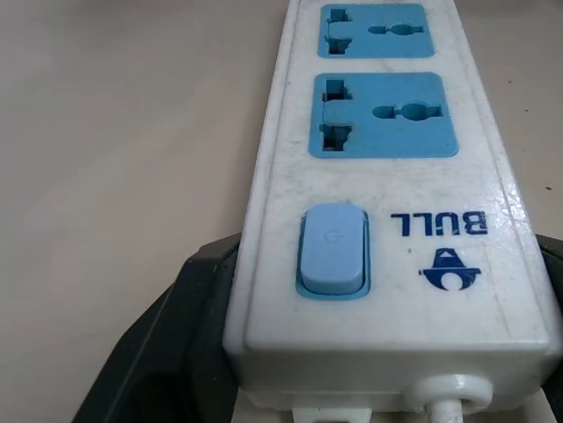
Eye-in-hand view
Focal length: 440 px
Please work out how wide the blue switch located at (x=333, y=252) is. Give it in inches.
about 0.4 in

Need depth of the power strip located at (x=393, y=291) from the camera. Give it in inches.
about 2.9 in

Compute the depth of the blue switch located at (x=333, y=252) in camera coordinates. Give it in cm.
about 7.5 cm

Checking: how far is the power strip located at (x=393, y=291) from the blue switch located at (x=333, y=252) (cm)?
about 1.2 cm

